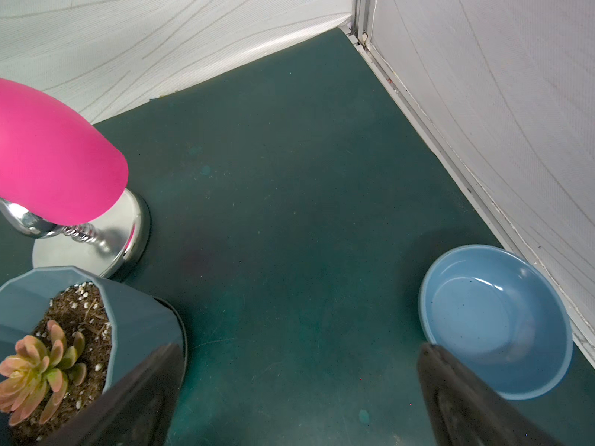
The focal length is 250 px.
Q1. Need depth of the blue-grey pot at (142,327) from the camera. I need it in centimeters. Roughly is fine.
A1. Roughly 20 centimeters.

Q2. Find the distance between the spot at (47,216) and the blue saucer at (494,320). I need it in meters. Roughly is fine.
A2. Straight line: 0.42 meters.

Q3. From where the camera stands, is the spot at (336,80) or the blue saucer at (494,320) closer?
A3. The blue saucer at (494,320).

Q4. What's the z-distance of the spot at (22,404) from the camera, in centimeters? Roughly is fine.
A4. It's 18 centimeters away.

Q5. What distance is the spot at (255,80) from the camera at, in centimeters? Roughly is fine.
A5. Roughly 43 centimeters.

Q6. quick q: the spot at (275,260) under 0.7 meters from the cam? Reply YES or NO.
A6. YES

